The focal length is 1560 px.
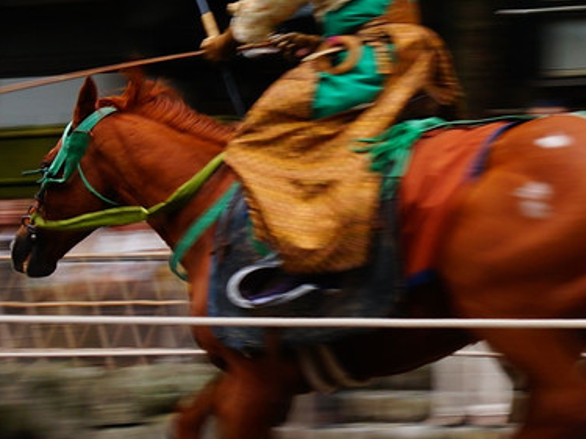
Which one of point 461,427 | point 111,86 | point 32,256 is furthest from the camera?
point 111,86

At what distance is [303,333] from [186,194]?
1053 mm

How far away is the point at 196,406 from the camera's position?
515cm

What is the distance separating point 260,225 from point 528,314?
0.91 m

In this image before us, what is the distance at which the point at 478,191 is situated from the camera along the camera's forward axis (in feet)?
15.8

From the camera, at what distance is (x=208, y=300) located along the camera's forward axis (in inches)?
203

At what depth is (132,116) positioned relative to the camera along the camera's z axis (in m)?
5.76

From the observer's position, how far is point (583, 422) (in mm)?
4443

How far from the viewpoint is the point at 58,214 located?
5826 mm

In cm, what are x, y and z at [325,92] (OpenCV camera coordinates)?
(11, -42, 516)

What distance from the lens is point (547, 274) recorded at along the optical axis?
15.4 feet

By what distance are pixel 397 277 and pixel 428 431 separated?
0.52 meters

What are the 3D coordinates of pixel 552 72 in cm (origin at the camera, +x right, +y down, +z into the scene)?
(239, -135, 1425)

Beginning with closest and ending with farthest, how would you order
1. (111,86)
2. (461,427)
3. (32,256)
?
(461,427) < (32,256) < (111,86)

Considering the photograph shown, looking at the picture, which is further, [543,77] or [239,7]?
[543,77]

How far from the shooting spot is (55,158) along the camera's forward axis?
580cm

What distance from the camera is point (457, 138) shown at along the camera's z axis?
5025 mm

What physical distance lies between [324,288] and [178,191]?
2.54ft

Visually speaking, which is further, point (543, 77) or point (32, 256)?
point (543, 77)

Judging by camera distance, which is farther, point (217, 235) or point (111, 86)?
point (111, 86)

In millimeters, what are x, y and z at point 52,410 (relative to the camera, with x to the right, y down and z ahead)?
(-795, 628, 5325)

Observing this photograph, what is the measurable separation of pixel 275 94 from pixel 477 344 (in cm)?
105

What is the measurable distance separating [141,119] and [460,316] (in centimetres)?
153
